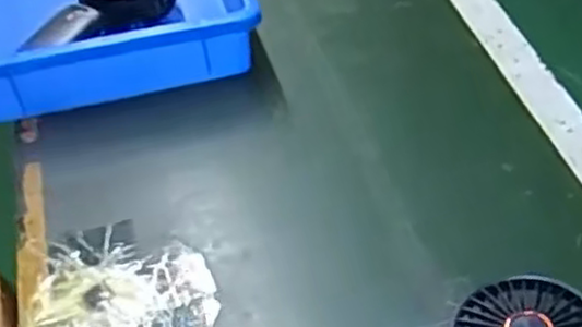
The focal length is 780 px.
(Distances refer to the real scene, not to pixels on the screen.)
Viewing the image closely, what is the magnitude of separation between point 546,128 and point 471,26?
0.156m

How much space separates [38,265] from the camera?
0.549m

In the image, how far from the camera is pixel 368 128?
2.051ft

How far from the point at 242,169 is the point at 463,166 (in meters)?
0.169

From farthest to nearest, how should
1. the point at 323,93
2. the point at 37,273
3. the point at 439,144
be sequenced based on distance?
the point at 323,93, the point at 439,144, the point at 37,273

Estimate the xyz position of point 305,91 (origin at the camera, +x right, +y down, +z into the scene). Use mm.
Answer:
(13, -61, 681)

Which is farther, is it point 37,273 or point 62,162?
point 62,162

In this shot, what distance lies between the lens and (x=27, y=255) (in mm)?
557

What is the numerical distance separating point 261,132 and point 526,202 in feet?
0.723

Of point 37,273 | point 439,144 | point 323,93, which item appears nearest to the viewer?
point 37,273

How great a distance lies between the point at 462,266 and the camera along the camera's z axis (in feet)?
1.665

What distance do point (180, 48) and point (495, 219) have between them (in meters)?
0.286

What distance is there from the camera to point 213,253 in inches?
21.39

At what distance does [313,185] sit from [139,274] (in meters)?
0.142

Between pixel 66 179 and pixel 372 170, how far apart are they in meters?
0.238

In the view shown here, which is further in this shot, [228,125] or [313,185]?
[228,125]

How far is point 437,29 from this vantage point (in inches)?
28.65

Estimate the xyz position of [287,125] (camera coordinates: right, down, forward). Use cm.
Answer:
(-0.1, -3.0, 64.9)

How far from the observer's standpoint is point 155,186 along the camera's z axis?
613mm

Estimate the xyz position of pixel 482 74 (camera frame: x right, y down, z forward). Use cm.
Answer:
(16.4, -7.6, 66.6)

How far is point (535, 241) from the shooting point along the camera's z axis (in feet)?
1.704

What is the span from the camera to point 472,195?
55.8 cm
